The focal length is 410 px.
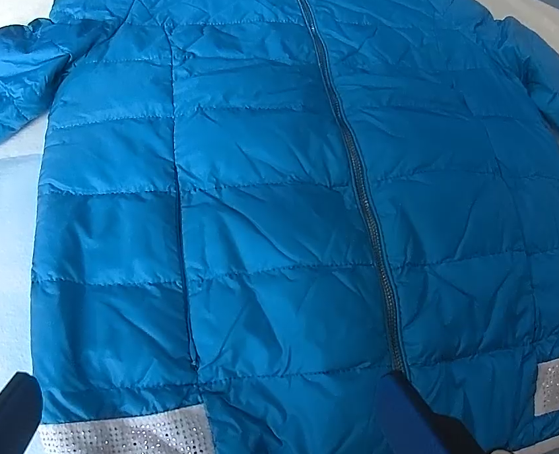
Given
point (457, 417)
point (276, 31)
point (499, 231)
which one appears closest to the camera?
point (457, 417)

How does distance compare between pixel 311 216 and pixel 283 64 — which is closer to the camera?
pixel 311 216

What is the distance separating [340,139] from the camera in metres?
0.285

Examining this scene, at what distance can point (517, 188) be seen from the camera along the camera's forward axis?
287 millimetres

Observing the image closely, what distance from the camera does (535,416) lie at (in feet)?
0.721

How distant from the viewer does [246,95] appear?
0.291 metres

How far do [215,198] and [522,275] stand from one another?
22.4cm

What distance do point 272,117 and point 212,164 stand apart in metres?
0.057

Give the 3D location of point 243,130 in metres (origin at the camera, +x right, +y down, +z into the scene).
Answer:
(-0.023, -0.067, 0.275)

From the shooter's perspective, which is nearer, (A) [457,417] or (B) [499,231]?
(A) [457,417]

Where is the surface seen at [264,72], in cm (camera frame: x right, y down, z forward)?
(-0.8, -12.3, 30.6)

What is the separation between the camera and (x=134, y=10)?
332mm

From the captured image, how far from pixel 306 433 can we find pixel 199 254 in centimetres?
12.2

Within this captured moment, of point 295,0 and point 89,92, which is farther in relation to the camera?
point 295,0

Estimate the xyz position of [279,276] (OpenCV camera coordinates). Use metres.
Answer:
(0.000, 0.029, 0.236)

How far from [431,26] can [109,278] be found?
39.3cm

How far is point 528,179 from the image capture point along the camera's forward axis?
0.294 m

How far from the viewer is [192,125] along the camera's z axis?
0.275 m

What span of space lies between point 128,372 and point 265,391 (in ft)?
0.255

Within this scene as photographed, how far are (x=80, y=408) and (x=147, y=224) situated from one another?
118 mm

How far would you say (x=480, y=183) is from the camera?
0.281 meters

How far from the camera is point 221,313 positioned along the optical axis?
0.226m

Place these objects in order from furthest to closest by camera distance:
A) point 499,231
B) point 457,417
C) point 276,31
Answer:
point 276,31 > point 499,231 > point 457,417
